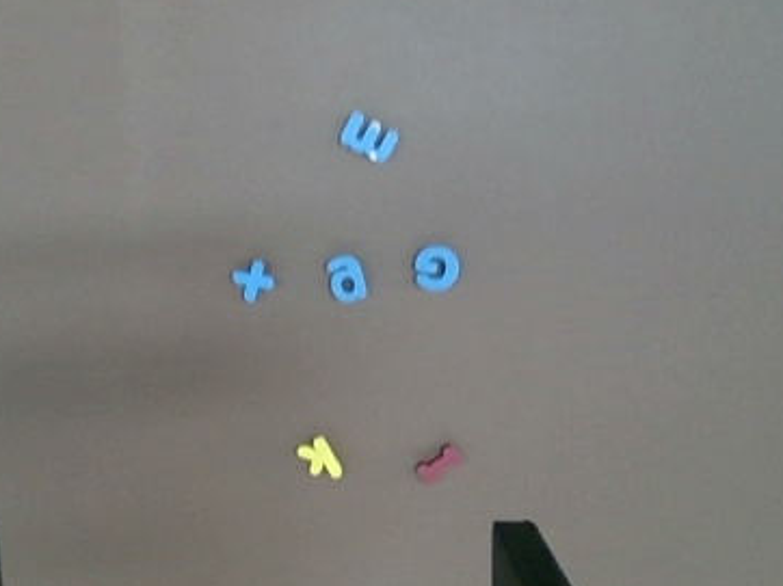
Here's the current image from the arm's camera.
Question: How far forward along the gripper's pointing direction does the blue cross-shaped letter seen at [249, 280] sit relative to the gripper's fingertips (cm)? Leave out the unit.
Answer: 43.6

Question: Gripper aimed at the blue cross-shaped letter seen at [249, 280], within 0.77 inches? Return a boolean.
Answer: False

